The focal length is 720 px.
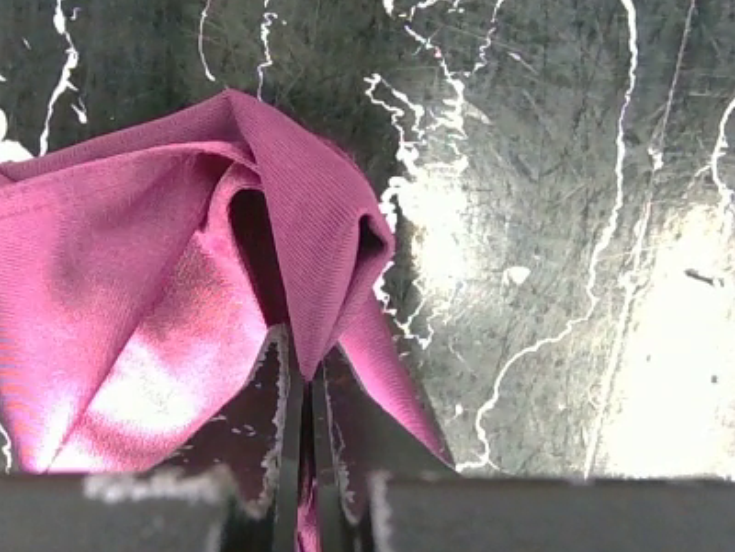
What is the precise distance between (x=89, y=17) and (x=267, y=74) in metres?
0.05

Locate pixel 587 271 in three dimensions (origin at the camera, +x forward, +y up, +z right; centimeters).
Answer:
(18.9, 0.1, 5.6)

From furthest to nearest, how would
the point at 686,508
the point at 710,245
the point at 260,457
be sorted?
the point at 710,245, the point at 260,457, the point at 686,508

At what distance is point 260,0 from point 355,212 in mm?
71

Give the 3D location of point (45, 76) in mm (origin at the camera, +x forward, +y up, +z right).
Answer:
(172, 50, -80)

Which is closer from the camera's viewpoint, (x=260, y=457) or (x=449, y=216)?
(x=260, y=457)

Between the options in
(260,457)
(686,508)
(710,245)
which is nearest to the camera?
(686,508)

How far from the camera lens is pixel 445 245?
0.611 feet

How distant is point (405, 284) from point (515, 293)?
2.9cm

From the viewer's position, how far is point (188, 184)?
164mm

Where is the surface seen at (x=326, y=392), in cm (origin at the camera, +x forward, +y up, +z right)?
(10.8, -1.7, -0.6)

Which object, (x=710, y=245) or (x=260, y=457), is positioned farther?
(x=710, y=245)

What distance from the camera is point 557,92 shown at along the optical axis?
179mm

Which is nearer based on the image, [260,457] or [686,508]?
[686,508]

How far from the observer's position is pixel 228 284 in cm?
17.8

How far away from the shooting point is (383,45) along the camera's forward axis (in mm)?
174

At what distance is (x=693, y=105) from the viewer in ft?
0.59

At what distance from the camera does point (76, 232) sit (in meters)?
0.16

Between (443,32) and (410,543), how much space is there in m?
0.16

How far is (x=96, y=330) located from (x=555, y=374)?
0.389 feet

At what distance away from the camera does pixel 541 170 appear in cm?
18.3

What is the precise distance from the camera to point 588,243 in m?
0.19
